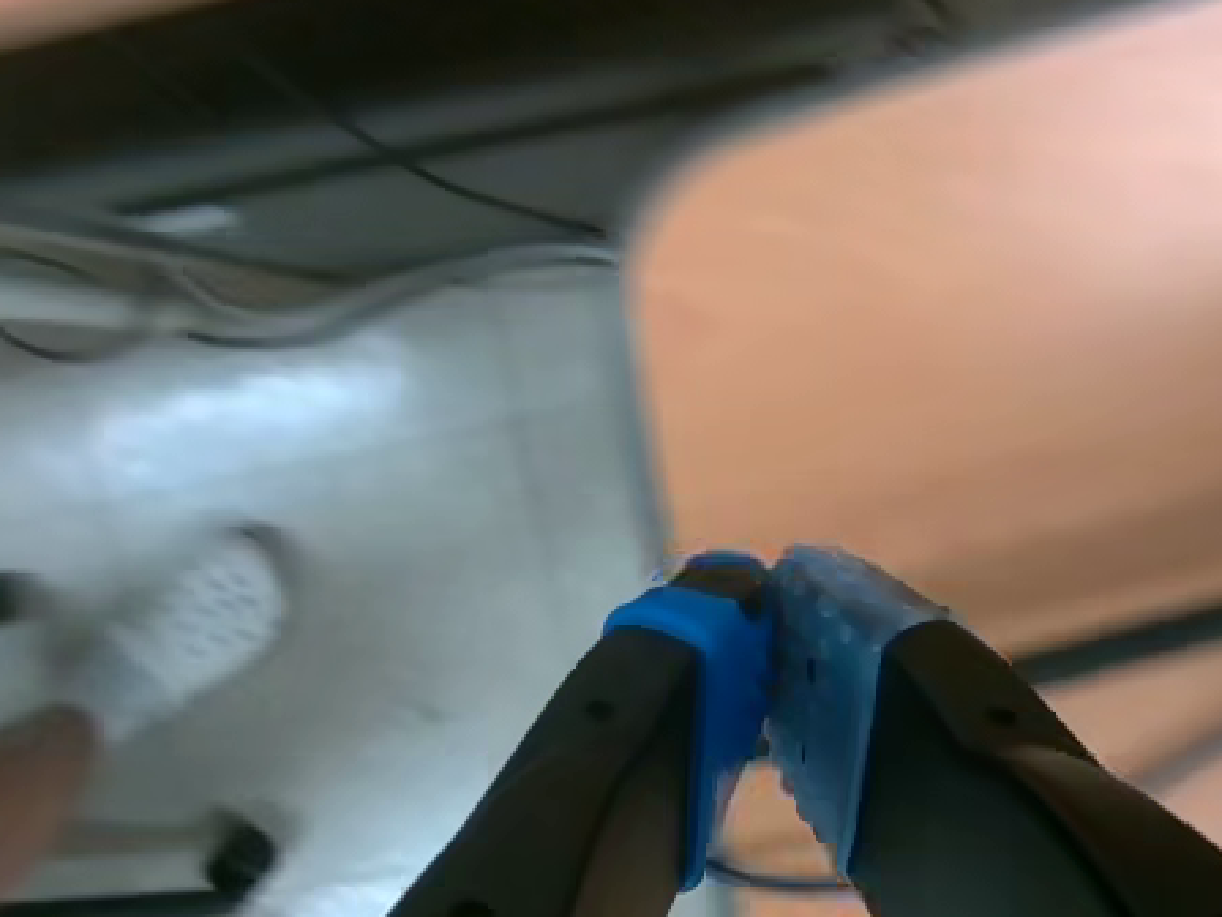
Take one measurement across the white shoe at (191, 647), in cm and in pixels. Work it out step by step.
Real size ~ 11.6 cm
Edge pixels: (150, 595), (219, 683)
Size in pixels = sqrt((219 - 150)**2 + (683 - 595)**2) = 112 px
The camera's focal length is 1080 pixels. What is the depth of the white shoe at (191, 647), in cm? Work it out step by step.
Distance from the camera = focal length * real size / size in pixels = 1080 * 11.6 / 112 = 111.9 cm
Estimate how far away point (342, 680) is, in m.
1.177
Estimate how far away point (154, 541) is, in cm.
116.4
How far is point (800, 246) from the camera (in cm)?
32.0
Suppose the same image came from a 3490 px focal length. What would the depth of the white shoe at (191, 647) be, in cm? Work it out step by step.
Distance from the camera = focal length * real size / size in pixels = 3490 * 11.6 / 112 = 361.5 cm
